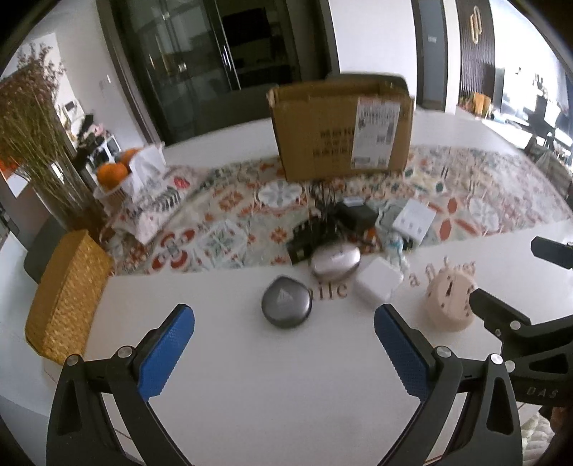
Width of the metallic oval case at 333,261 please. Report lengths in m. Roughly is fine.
0.06 m.

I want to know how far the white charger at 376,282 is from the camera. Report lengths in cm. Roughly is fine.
22 cm.

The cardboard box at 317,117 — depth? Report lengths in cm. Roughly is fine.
29 cm.

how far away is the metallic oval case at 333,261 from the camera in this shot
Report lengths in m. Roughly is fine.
0.24 m.

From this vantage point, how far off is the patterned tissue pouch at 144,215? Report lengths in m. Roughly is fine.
0.34 m.

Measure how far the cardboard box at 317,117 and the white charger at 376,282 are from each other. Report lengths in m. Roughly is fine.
0.25 m.

